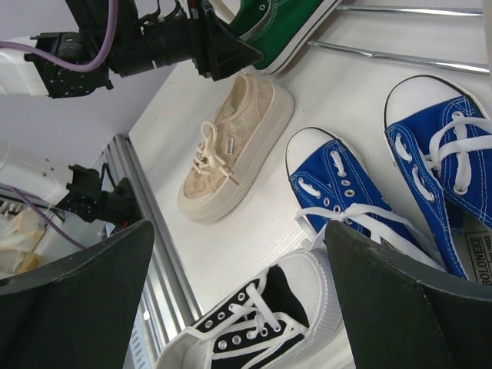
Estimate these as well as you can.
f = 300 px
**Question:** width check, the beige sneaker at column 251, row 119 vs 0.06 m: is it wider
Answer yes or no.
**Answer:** yes

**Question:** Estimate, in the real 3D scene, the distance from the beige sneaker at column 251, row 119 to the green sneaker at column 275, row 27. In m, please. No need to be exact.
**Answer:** Around 0.14 m.

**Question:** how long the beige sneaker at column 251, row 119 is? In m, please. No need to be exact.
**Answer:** Around 0.24 m long.

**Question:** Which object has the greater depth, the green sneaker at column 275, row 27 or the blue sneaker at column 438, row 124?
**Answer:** That's the green sneaker.

